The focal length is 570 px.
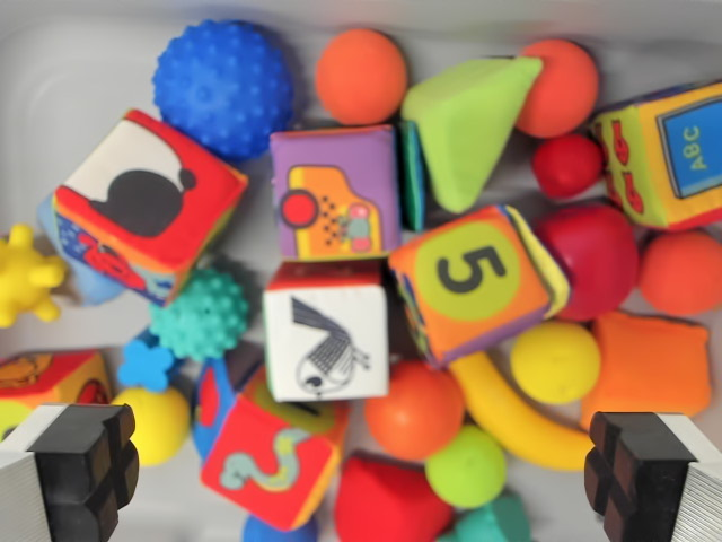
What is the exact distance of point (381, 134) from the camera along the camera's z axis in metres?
0.34

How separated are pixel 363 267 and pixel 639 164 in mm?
191

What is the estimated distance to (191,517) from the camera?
19.55 inches

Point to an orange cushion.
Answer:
(649, 364)

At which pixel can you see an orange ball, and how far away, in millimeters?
[415, 409], 404 millimeters

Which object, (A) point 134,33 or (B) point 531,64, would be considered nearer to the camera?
(B) point 531,64

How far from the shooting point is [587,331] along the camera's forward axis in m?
0.42

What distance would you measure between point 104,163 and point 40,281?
0.13 meters

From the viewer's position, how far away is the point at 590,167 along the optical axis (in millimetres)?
383

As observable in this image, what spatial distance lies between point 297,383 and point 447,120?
0.638ft

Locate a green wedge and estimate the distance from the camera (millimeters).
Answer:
(468, 124), 339 millimeters

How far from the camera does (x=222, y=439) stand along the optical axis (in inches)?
15.64

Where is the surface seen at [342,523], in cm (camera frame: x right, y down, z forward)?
(-2.1, 20.5, 46.9)

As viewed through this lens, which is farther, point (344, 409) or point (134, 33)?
point (344, 409)

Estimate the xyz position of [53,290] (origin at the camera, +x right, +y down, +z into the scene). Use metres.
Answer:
(-0.246, 0.014, 0.449)

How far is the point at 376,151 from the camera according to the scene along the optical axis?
1.131 ft

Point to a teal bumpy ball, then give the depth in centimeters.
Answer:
[203, 313], 39.2 centimeters

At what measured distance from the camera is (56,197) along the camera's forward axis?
1.006 ft

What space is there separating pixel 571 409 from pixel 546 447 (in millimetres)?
43

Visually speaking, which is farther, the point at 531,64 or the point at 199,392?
the point at 199,392

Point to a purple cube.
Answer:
(335, 192)

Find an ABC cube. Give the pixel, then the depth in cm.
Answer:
[668, 153], 35.5 cm

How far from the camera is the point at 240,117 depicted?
1.129 feet
